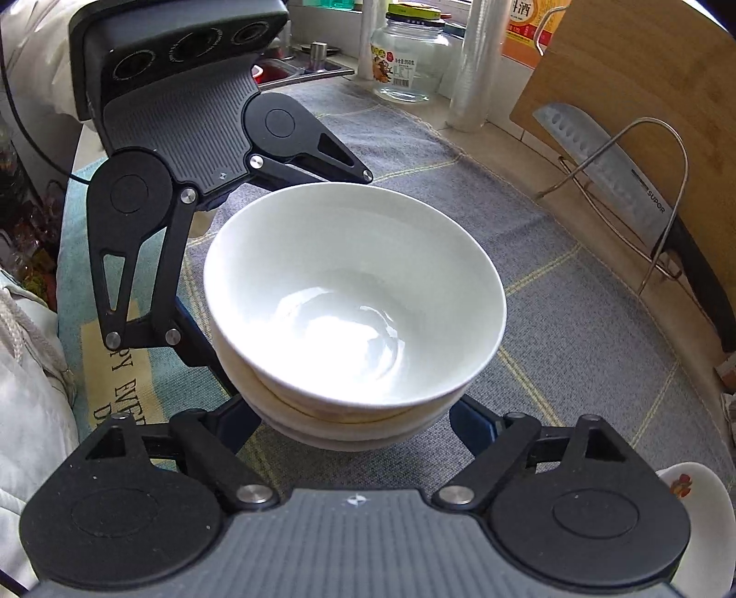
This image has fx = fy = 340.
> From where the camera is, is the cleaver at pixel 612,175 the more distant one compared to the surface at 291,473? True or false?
True.
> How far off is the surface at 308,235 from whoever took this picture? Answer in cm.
About 14.2 cm from the camera.
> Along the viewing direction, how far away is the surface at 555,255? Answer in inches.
It's 10.1 in away.
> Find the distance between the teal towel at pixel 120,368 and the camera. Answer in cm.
The teal towel at pixel 120,368 sits about 17.9 cm away.
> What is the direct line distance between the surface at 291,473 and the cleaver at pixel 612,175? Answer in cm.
Close to 34.2 cm.
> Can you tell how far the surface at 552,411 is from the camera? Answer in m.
Roughly 0.180 m from the viewpoint.
